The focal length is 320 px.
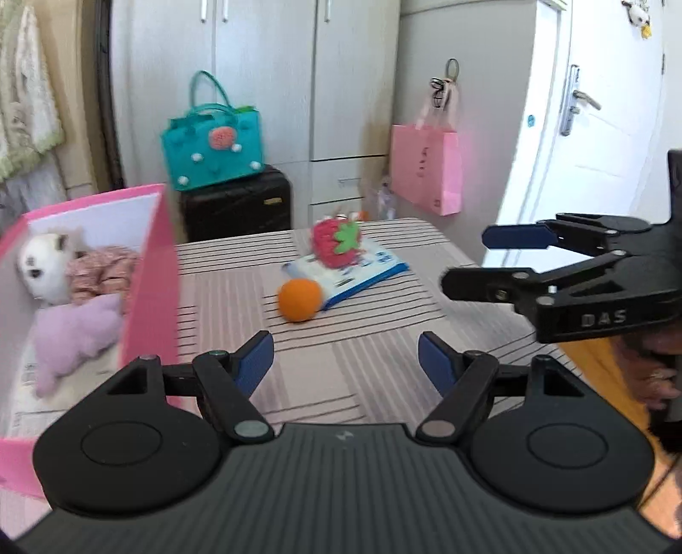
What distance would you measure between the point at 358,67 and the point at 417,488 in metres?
1.248

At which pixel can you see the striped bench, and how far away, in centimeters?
(341, 354), 27.4 centimeters

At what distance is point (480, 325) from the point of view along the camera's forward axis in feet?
1.026

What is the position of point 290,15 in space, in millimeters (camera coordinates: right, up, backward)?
(-177, 831, -816)

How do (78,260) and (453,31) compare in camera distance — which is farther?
(453,31)

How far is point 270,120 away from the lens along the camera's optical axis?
101.7 cm

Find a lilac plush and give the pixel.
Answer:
(77, 333)

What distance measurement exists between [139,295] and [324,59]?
1.088 meters

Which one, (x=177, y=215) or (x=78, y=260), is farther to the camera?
(x=177, y=215)

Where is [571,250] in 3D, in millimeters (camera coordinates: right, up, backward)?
(154, 8, -174)

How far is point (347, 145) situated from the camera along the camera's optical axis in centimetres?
120.2

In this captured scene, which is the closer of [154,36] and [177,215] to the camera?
[154,36]

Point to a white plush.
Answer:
[43,264]

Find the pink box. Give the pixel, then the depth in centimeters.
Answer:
[149,277], 20.1 centimeters

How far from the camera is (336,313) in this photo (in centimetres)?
31.8

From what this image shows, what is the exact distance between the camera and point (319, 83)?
1009 millimetres

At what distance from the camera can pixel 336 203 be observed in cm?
133.5

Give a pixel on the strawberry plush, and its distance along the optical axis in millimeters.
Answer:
[336, 242], 353 millimeters

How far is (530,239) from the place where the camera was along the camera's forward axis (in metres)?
0.194

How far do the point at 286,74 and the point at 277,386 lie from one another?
1033 millimetres

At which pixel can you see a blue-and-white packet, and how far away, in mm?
[367,273], 355 mm

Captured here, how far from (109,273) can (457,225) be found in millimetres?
942

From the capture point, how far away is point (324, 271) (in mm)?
355
